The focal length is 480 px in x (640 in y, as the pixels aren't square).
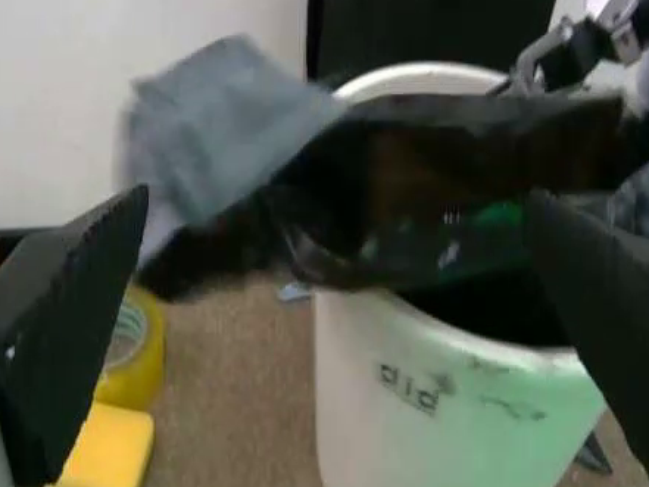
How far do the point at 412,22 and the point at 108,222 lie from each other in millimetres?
534

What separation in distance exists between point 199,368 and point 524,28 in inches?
19.42

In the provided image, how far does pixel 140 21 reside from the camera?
504mm

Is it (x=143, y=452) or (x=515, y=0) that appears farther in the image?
(x=515, y=0)

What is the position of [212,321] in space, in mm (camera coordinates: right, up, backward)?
(-140, -73, -601)

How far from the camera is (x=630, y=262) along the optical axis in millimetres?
94

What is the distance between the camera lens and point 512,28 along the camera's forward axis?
580mm

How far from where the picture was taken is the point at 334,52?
0.53m

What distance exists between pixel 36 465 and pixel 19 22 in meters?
0.52

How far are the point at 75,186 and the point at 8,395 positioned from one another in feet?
1.84

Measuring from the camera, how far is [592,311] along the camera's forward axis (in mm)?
103

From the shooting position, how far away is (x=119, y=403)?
1.582 feet

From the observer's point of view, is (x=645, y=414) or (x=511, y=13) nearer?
(x=645, y=414)

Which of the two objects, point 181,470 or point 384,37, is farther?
point 384,37

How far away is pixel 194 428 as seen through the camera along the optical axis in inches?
19.86

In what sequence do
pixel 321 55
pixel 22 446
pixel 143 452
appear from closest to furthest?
pixel 22 446
pixel 143 452
pixel 321 55

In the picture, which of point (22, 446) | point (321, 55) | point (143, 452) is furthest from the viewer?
point (321, 55)

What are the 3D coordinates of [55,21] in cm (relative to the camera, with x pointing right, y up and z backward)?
(-28.6, 17.7, -47.9)

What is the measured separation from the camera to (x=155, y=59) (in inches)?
20.71

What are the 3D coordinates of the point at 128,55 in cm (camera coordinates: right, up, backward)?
(-22.0, 15.9, -51.6)

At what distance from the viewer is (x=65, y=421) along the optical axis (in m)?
0.09

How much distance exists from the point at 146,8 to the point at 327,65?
0.676ft

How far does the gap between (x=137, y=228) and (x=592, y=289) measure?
10.4 centimetres
